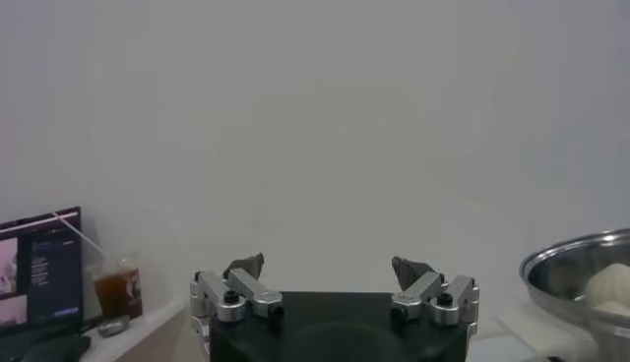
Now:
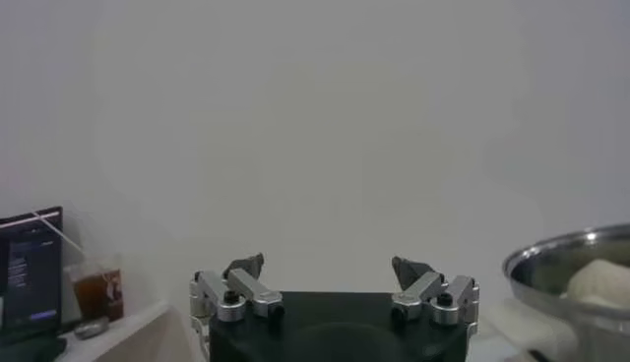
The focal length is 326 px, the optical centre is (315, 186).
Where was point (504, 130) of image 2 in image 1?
[518, 128]
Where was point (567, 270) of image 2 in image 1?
[583, 272]
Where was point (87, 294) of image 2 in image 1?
[107, 292]
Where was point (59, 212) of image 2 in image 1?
[78, 212]
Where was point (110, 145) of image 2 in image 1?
[125, 146]
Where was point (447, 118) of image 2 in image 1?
[460, 117]
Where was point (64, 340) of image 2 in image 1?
[89, 338]
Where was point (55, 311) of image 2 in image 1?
[77, 308]
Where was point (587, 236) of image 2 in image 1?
[604, 238]
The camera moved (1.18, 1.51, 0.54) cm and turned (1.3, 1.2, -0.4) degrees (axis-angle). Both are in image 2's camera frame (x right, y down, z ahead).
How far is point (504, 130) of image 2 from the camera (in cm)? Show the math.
In image 1: (518, 128)
Lens distortion: small
Corrected for the turn = (518, 128) rotated by (-1.3, -1.2, 0.4) degrees = (508, 138)
Parallax in y = 138 - 130 = 8 px, too small to triangulate
Depth by eye ≈ 65.4 cm
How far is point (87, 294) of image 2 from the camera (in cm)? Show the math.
In image 1: (107, 292)
Lens distortion: small
Corrected for the turn = (107, 292) rotated by (-1.3, -1.2, 0.4) degrees = (95, 300)
Parallax in x = 95 - 87 = 8 px, too small to triangulate
Depth by eye ≈ 61.5 cm
